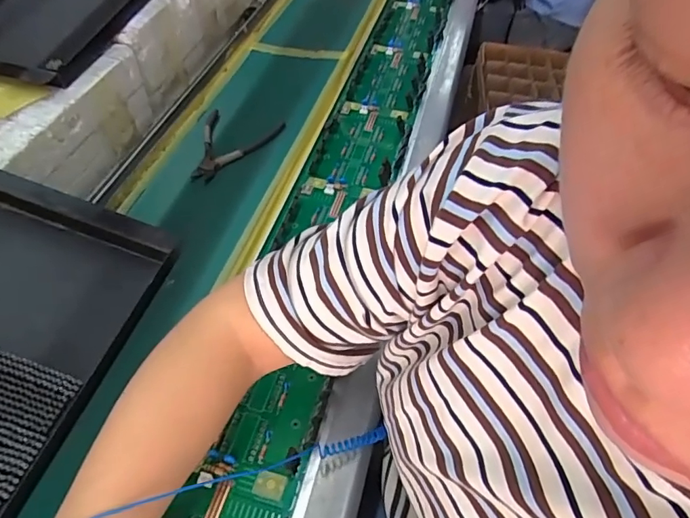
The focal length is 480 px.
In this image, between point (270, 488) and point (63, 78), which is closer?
point (270, 488)

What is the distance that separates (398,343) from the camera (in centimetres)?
32.3

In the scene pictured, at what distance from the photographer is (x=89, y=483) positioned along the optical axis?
0.289m

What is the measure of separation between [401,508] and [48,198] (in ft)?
1.518

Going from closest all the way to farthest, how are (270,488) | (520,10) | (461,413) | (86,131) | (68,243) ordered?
(461,413), (270,488), (68,243), (86,131), (520,10)

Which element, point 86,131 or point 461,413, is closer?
point 461,413

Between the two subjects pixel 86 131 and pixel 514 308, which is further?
pixel 86 131

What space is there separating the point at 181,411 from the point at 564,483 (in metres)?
0.235

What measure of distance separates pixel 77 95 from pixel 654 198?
27.72 inches

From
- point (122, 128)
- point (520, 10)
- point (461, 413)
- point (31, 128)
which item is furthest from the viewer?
point (520, 10)

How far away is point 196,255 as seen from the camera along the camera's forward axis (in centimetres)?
53.0

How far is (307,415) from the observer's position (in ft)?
1.426

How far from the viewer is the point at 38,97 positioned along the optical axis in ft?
2.000

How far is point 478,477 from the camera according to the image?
257 millimetres

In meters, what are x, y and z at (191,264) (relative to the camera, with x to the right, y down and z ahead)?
(-0.168, 0.006, 0.523)

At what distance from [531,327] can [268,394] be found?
0.277 m

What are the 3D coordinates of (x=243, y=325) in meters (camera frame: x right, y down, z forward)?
(-0.073, 0.048, 0.344)

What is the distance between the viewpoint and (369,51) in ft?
2.636

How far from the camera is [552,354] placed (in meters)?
0.233

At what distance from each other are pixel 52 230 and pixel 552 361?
0.509 metres

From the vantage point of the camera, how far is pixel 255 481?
40.0 centimetres

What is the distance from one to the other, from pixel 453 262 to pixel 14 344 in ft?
1.402

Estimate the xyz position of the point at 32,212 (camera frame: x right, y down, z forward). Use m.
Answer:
(-0.339, -0.050, 0.518)
